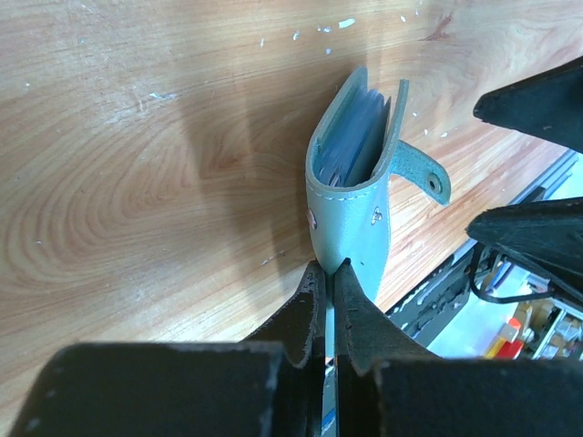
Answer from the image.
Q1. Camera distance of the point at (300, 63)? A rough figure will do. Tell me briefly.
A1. The z-distance from the camera to the point at (300, 63) is 0.14 m.

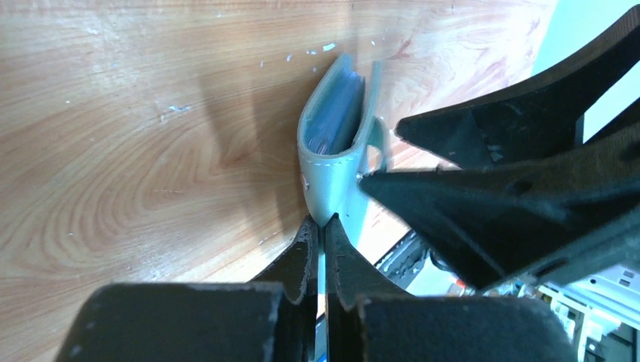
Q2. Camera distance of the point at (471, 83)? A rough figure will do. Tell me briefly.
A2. The z-distance from the camera to the point at (471, 83) is 0.34 m.

